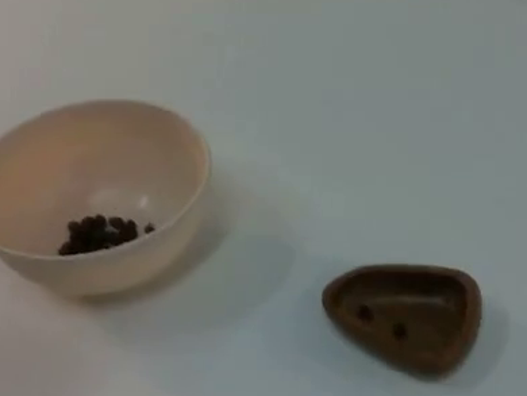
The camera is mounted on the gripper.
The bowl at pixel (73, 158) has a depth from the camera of 56 cm.
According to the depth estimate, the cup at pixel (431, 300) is 50 cm from the camera.
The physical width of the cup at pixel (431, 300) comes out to 9 cm.
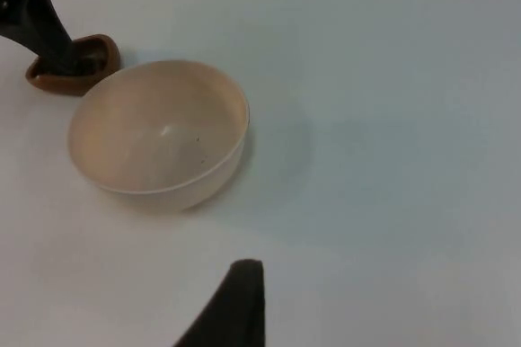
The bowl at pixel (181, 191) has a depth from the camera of 41 cm.
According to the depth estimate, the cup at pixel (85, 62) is 57 cm from the camera.
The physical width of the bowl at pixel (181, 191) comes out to 14 cm.
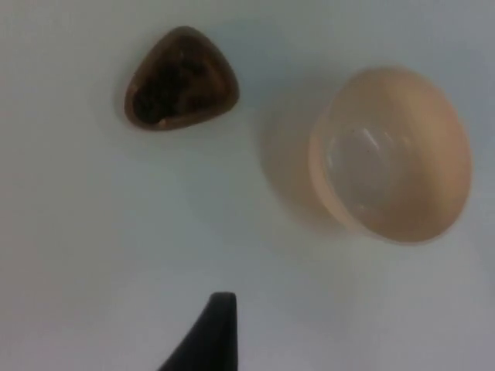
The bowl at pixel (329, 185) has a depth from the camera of 36 cm.
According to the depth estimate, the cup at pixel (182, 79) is 37 cm from the camera.
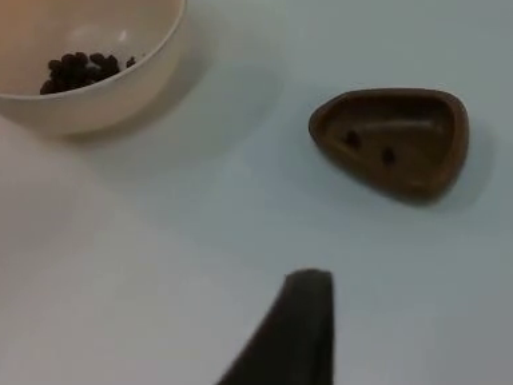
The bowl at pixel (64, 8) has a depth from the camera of 55 cm.
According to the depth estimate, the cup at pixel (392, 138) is 49 cm from the camera.
